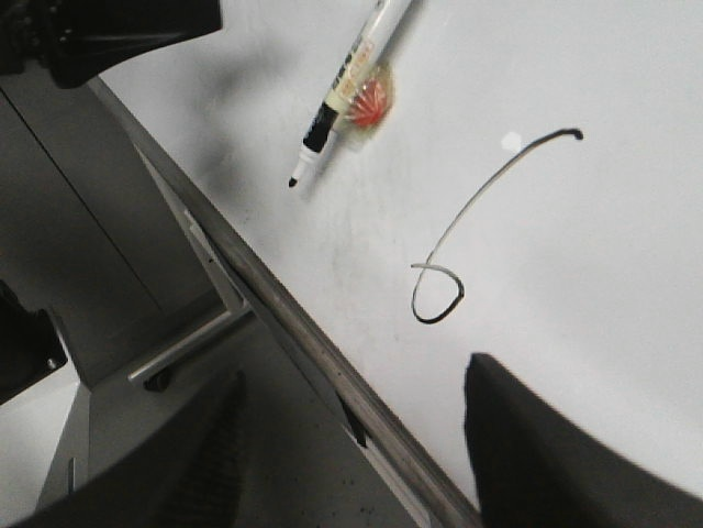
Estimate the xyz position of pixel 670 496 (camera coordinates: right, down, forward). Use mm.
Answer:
(38, 29, 65)

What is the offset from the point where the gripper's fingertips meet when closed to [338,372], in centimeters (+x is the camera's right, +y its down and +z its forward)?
(-1.1, 4.4, 22.2)

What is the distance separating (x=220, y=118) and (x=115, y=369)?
137.0cm

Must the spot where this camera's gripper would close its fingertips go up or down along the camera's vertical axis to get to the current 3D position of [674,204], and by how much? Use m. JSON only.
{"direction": "up", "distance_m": 0.051}

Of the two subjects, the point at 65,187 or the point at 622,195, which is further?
the point at 65,187

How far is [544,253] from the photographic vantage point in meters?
0.249

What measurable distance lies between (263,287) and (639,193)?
10.29 inches

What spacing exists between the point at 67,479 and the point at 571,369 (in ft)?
1.573

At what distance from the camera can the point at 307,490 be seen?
1.240m

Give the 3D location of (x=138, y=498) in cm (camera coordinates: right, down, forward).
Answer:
(-2.7, 3.0, 6.7)

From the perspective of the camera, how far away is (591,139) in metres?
0.236

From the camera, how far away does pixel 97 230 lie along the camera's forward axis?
1.272 m

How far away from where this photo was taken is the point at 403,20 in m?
0.318

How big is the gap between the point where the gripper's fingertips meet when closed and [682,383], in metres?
0.156

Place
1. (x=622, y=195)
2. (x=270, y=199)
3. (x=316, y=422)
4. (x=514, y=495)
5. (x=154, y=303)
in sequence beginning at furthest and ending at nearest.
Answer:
1. (x=154, y=303)
2. (x=316, y=422)
3. (x=270, y=199)
4. (x=622, y=195)
5. (x=514, y=495)

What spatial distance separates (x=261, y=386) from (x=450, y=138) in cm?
125.2

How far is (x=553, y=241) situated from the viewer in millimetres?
246

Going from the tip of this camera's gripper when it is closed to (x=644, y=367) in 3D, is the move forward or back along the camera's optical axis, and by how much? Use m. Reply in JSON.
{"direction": "forward", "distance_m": 0.101}

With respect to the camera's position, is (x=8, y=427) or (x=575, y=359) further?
(x=8, y=427)

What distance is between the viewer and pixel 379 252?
0.322 metres

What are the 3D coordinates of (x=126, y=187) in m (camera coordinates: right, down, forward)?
(-0.520, -0.147, 1.229)

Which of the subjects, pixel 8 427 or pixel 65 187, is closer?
pixel 8 427

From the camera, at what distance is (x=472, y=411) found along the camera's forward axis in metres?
0.106

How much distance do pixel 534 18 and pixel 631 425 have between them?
0.188 meters

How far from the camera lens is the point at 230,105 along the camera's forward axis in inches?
17.72

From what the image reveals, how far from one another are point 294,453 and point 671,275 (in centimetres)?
121.3

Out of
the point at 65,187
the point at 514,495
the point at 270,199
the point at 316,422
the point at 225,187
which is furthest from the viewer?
the point at 316,422
